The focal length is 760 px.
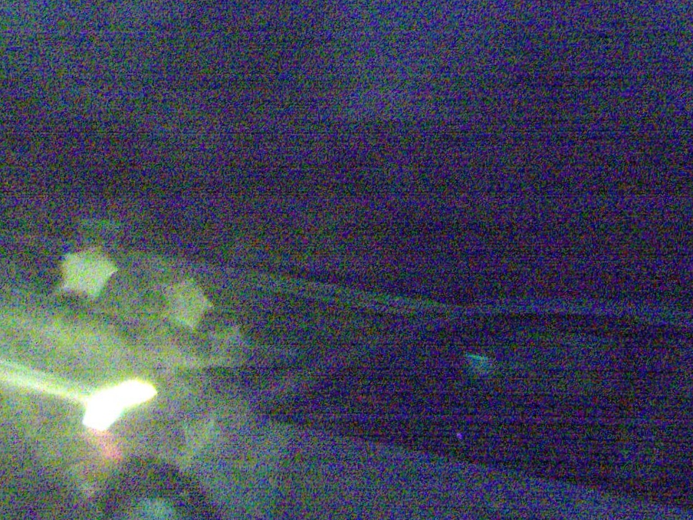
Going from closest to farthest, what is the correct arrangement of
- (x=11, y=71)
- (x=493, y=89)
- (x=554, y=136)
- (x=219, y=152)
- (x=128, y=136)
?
(x=554, y=136), (x=493, y=89), (x=219, y=152), (x=128, y=136), (x=11, y=71)

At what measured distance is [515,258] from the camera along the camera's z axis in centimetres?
1923

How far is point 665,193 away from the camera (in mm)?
17853

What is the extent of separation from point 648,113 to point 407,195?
7.48 m

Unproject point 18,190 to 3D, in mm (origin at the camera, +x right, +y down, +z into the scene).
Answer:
(-10663, -2154, 23628)

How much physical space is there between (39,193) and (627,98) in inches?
657

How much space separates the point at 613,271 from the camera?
66.1 ft

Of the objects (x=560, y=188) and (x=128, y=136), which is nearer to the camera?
(x=560, y=188)

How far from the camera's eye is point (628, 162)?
1819cm

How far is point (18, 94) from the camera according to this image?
2745 centimetres

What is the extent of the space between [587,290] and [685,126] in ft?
14.4

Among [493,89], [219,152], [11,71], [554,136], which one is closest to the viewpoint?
[554,136]

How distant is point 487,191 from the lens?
20.0 metres

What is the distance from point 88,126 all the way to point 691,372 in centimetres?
2490

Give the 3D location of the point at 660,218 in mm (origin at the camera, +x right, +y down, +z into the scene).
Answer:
(7926, -1039, 20074)

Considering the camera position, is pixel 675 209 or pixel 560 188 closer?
pixel 675 209

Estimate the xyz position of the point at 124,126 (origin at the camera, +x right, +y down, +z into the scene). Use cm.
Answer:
(-702, -406, 2320)

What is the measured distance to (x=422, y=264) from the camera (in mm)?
18392

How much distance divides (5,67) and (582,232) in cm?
2059

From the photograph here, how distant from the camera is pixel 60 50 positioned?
27.0 m

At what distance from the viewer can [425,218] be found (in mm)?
21052

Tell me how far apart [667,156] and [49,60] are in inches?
781

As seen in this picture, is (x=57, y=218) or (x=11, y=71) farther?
(x=11, y=71)
